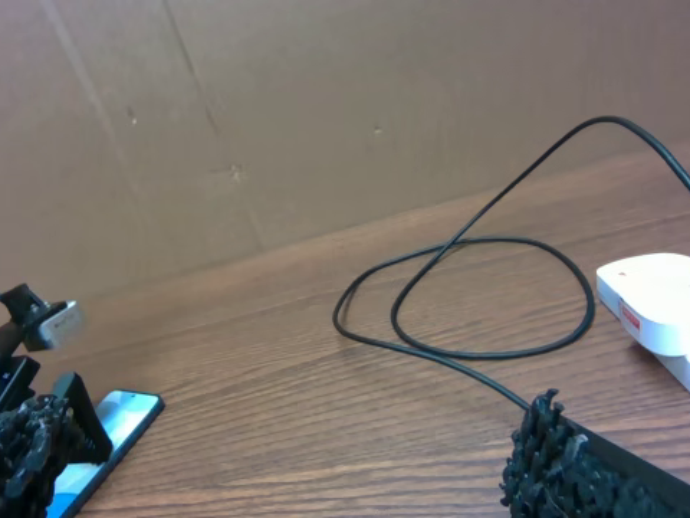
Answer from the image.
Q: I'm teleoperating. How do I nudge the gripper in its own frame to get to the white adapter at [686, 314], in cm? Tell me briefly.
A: It's 21.3 centimeters right, 6.2 centimeters down and 14.6 centimeters forward.
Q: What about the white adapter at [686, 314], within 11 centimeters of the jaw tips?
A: no
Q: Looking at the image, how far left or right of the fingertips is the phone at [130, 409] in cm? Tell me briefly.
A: I'd say 15.0 centimeters left.
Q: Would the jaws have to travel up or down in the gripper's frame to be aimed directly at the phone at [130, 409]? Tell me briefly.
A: You'd move down.
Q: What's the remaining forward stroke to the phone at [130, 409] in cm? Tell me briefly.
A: 25.4 centimeters more.
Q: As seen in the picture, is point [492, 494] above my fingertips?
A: No.
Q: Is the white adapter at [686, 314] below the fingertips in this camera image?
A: No.
